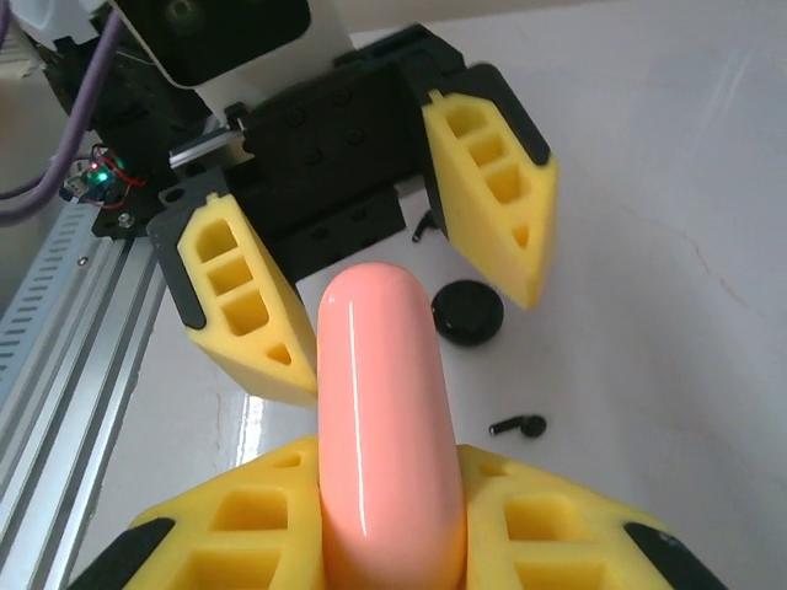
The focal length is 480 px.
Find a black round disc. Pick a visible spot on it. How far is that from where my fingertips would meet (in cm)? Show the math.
Where the fingertips would meet: pixel (398, 468), depth ≈ 9.4 cm
Black round disc: pixel (467, 311), depth ≈ 31.8 cm
Ahead = object depth - fingertip depth = 31.8 - 9.4 = 22.4 cm
Right of the fingertips ≈ 5.0 cm
Down from the fingertips ≈ -2.2 cm
Distance = √(ahead² + right² + down²) = √(22.4² + 5.0² + (-2.2)²) = 23.1 cm
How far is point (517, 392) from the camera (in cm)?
30.1
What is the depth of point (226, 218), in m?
0.133
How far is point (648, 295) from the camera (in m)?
0.332
